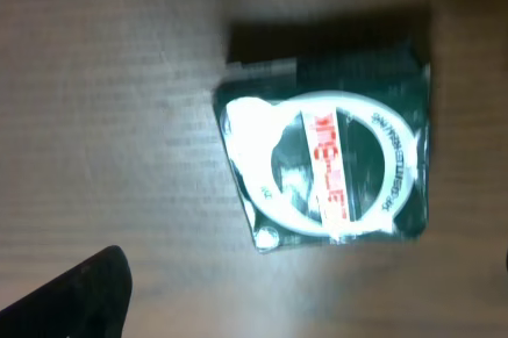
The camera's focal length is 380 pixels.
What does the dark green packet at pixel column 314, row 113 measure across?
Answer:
6.2 cm
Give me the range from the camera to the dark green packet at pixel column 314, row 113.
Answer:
10.8 cm
